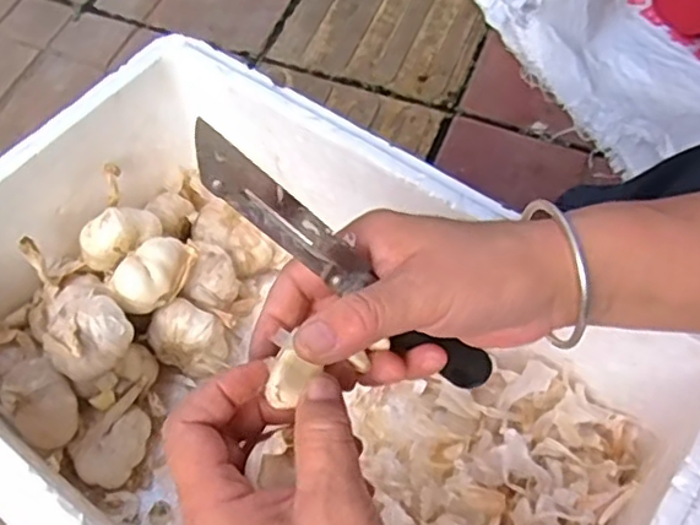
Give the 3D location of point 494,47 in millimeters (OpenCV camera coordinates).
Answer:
(219, -325, 1081)

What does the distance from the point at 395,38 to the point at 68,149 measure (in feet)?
2.35

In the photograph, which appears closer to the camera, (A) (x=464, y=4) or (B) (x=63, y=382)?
(B) (x=63, y=382)

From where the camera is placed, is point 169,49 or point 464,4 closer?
point 169,49

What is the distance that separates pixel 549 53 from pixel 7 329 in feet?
2.73

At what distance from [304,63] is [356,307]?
862 mm

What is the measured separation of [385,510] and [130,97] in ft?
1.04

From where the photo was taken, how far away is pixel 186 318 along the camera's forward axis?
1.587 feet

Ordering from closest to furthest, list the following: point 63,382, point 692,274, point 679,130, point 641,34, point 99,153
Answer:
point 692,274 < point 63,382 < point 99,153 < point 679,130 < point 641,34

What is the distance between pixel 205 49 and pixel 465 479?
13.06 inches

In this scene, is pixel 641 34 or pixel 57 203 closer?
pixel 57 203

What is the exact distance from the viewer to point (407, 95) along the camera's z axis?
3.378 feet

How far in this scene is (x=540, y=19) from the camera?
1023 millimetres

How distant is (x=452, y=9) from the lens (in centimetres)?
111.5

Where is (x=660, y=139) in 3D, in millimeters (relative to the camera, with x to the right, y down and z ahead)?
(404, -161, 937)

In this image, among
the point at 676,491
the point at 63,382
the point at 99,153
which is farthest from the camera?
the point at 99,153

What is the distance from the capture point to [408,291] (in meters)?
0.27

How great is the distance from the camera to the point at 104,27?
1.11 metres

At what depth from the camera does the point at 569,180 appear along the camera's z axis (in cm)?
95.3

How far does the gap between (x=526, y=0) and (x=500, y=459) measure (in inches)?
30.74

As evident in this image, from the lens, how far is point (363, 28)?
1108 millimetres

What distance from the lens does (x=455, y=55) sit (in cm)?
106.6

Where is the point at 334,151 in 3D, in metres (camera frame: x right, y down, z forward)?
(-0.010, -0.070, 0.448)
